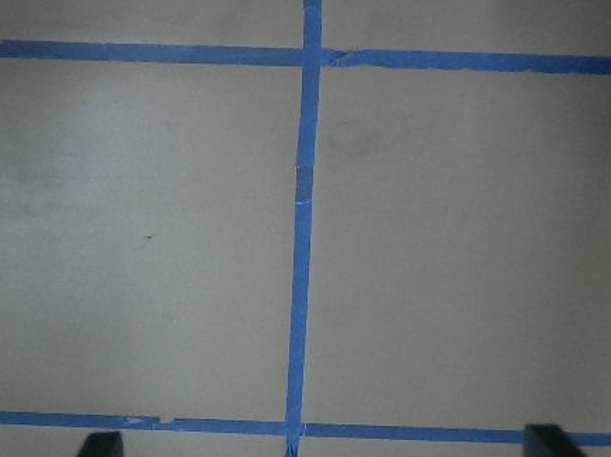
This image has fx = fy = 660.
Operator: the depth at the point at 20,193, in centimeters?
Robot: 38.4 centimeters
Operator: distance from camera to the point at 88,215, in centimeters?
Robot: 38.9 centimeters
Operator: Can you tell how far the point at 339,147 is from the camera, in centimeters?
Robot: 38.0 centimeters
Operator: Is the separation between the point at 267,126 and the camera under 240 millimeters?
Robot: No
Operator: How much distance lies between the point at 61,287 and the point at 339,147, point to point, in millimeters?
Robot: 192 millimeters
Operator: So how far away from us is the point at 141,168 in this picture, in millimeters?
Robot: 381 millimeters
